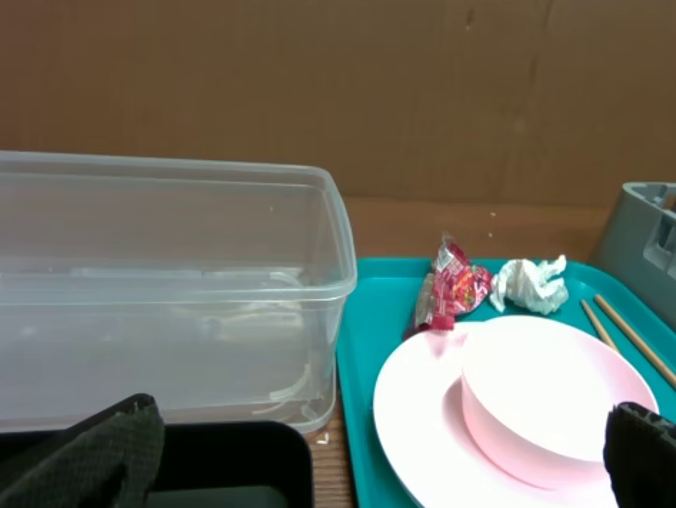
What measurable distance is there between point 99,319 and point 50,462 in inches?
7.73

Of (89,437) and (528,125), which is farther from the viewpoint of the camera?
(528,125)

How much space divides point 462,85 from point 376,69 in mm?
110

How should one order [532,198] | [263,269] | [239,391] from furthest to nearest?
[532,198], [263,269], [239,391]

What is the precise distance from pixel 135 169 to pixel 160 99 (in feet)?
0.70

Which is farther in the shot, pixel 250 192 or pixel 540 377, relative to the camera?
pixel 250 192

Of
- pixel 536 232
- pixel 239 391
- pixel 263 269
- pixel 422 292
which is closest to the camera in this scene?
pixel 239 391

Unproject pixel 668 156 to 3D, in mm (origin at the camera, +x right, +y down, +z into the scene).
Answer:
(491, -145, 640)

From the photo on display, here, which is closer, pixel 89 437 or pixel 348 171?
pixel 89 437

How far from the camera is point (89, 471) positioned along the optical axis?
0.08 meters

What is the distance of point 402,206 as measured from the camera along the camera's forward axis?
0.61 meters

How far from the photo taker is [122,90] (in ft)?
1.81

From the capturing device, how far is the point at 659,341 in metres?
0.39

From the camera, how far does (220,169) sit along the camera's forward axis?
0.39m

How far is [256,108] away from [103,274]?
26.3 cm

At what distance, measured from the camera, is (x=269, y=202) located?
15.91 inches

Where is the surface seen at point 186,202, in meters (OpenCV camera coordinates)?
(-0.124, -0.043, 0.399)

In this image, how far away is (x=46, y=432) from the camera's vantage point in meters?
0.24

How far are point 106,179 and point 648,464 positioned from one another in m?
0.40

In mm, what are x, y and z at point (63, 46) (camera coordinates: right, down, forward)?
(-291, -221, 525)

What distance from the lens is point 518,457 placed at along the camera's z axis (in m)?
0.25

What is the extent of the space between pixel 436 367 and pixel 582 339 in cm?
10.5

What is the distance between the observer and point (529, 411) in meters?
0.30
